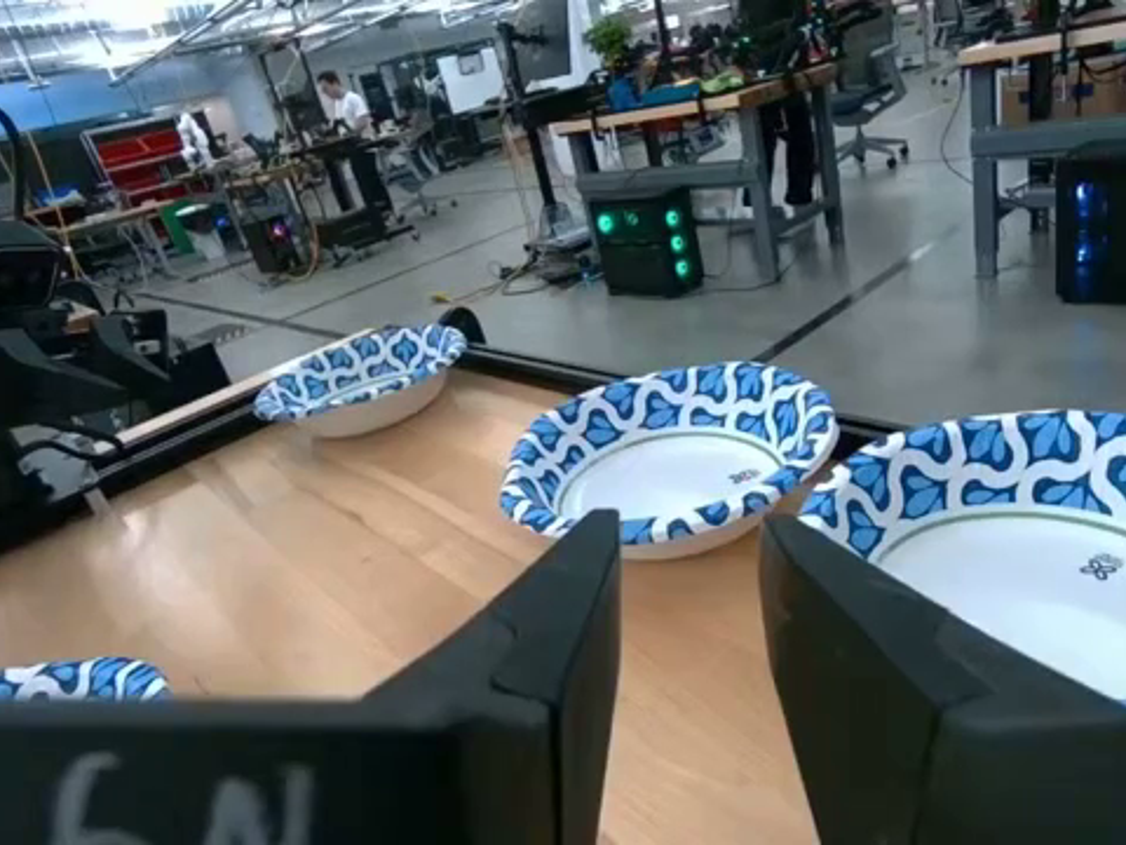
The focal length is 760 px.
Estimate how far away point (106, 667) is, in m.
0.342
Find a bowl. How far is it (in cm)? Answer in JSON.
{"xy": [683, 444], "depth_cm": 48.3}
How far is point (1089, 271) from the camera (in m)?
2.610
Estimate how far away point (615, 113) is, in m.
3.748
